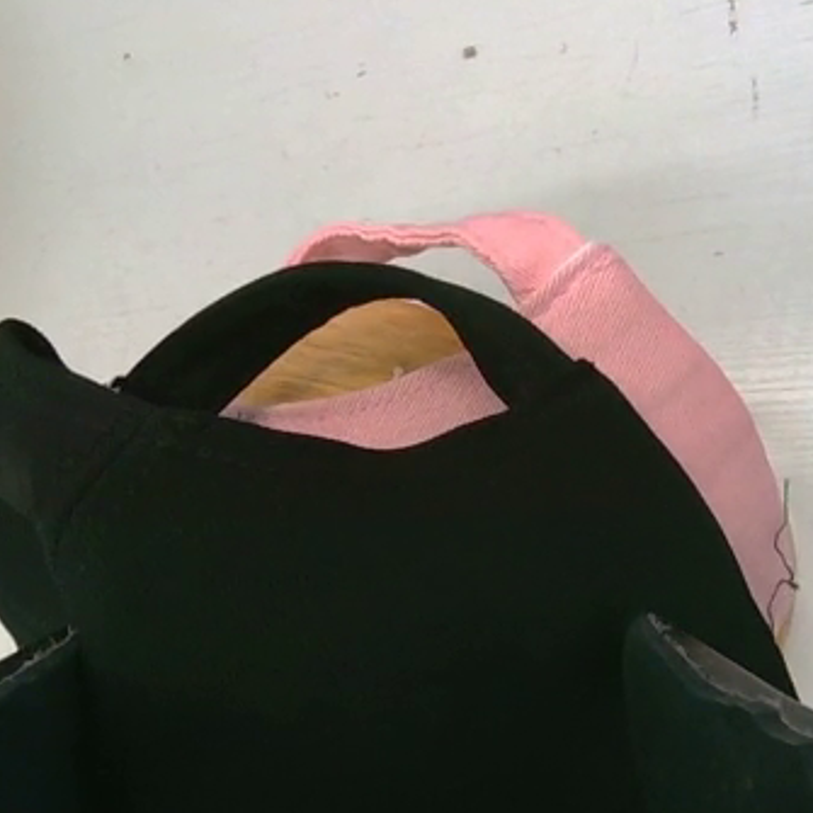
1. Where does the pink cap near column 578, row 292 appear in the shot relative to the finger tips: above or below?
Above.
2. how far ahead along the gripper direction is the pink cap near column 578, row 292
About 0.080 m.
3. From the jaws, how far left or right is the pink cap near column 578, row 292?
Right: 0.039 m.
